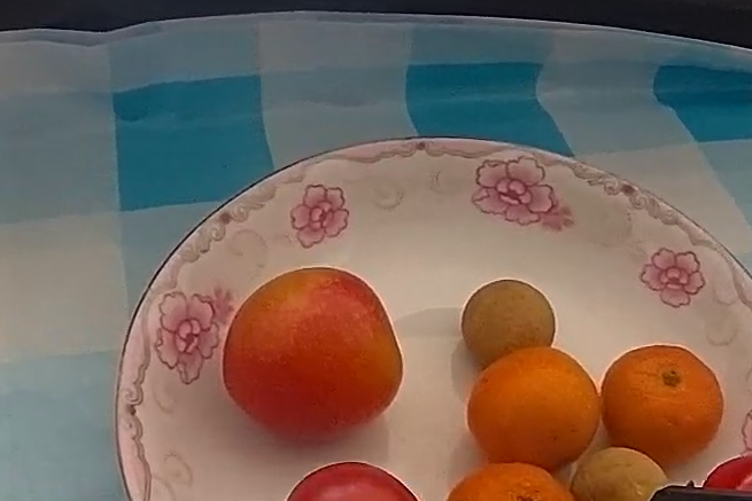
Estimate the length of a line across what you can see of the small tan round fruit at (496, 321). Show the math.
Real span ≈ 2.6 cm
Opposite edges: (461, 334), (549, 303)
Span in the image = √((549 - 461)² + (334 - 303)²) = 93 px
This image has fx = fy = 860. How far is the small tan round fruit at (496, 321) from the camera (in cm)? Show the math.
Distance = focal length · real span / span in the image = 860 · 2.6 / 93 = 24.0 cm
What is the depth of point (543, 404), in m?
0.206
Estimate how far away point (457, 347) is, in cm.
24.4
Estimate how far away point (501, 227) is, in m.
0.268
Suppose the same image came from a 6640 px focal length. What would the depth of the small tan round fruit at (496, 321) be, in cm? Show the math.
Distance = focal length · real span / span in the image = 6640 · 2.6 / 93 = 185.6 cm
